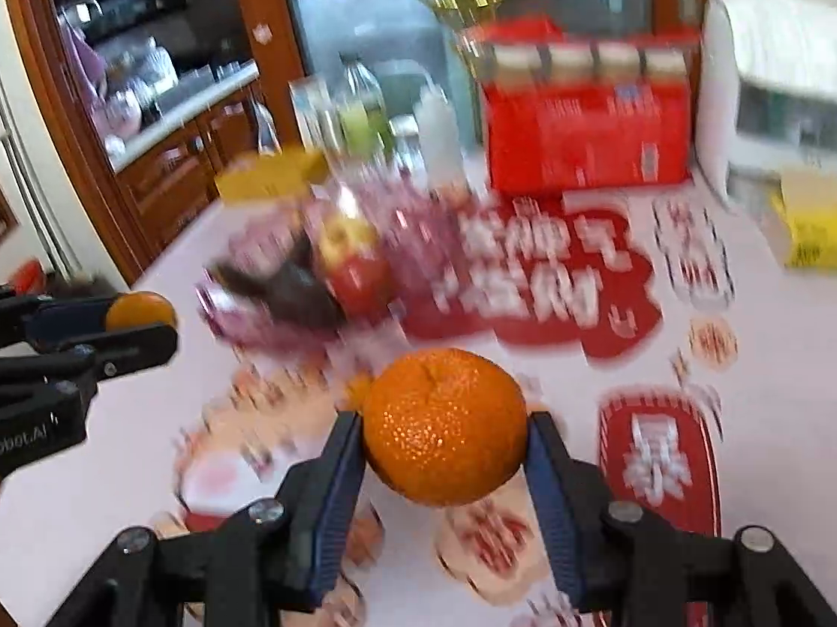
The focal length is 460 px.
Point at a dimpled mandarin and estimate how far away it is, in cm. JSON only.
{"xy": [444, 415], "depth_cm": 10.5}
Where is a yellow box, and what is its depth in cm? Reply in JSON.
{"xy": [285, 174], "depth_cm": 66.6}
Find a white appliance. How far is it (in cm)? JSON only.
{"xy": [799, 86], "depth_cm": 35.8}
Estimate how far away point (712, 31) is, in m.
0.434
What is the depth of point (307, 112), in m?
0.736
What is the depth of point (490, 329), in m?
0.434
